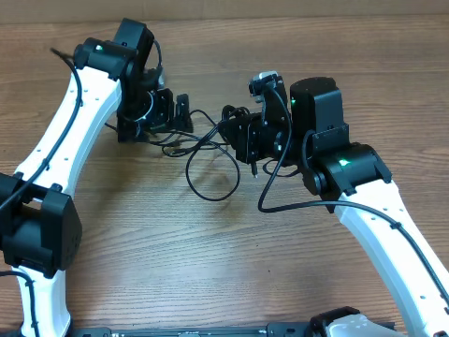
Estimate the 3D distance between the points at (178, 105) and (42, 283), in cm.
36.1
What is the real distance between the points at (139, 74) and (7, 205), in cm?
26.7
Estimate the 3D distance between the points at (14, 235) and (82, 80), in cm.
20.9
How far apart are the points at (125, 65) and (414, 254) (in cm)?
40.0
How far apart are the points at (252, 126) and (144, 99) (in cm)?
17.5
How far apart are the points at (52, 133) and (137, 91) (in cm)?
19.9
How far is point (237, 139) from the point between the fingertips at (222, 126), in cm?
4.1
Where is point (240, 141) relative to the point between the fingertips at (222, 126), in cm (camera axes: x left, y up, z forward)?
-2.7, -2.8, -3.1
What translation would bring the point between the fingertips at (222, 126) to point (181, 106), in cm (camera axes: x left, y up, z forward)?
7.2, 3.4, -1.5
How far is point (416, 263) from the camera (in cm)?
43.9
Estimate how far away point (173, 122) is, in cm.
70.9
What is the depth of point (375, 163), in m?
0.512
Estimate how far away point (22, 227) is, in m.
0.508
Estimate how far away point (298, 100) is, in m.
0.556
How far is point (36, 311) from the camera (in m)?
0.599
